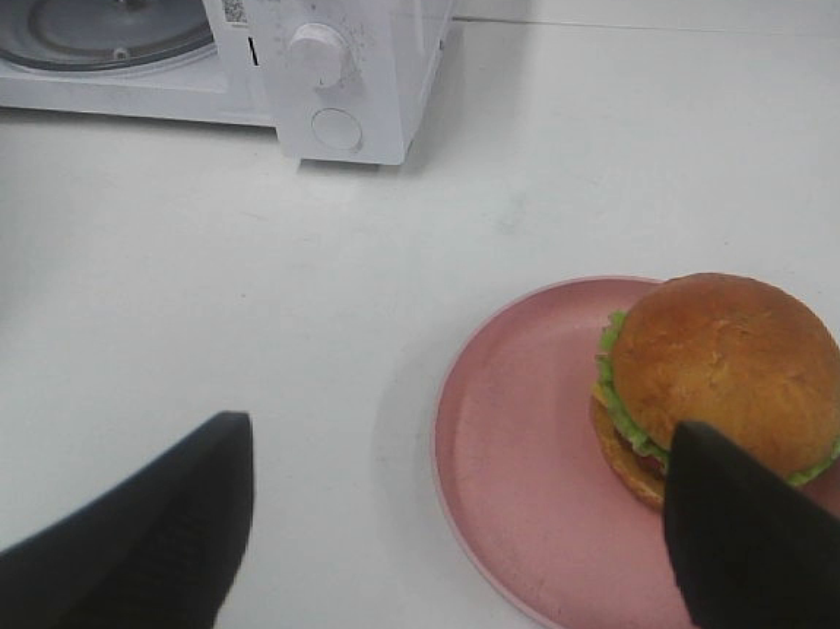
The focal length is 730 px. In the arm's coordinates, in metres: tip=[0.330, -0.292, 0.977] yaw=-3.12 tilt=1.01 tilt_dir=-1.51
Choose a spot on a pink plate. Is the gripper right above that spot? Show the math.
Pink plate: pixel (510, 453)
Spot straight below the gripper: below the picture
Gap right in the picture ≈ 0.013 m
Gap up in the picture ≈ 0.112 m
Picture right, in the arm's axes = (cos(yaw), sin(yaw)) = (cos(-3.12), sin(-3.12)) = (-1.000, -0.022)
Picture up, in the arm's axes = (-sin(yaw), cos(yaw)) = (0.022, -1.000)
Move = gap right × picture right + gap up × picture up = 0.013 × (-1.000, -0.022) + 0.112 × (0.022, -1.000) = (-0.011, -0.112) m
New position = tip + move = (0.330, -0.292) + (-0.011, -0.112) = (0.319, -0.404) m
Distance to move = √((-0.011)² + (-0.112)²) = 0.113 m
Lined up (within 0.02 m)? 0.113 ≥ 0.02, so no
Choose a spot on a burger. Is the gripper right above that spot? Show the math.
Burger: pixel (723, 372)
Spot straight below the gripper: below the picture
Gap right in the picture ≈ 0.101 m
Gap up in the picture ≈ 0.105 m
Picture right, in the arm's axes = (cos(yaw), sin(yaw)) = (cos(-3.12), sin(-3.12)) = (-1.000, -0.022)
Picture up, in the arm's axes = (-sin(yaw), cos(yaw)) = (0.022, -1.000)
Move = gap right × picture right + gap up × picture up = 0.101 × (-1.000, -0.022) + 0.105 × (0.022, -1.000) = (-0.099, -0.107) m
New position = tip + move = (0.330, -0.292) + (-0.099, -0.107) = (0.231, -0.399) m
Distance to move = √((-0.099)² + (-0.107)²) = 0.146 m
Lined up (within 0.02 m)? 0.146 ≥ 0.02, so no
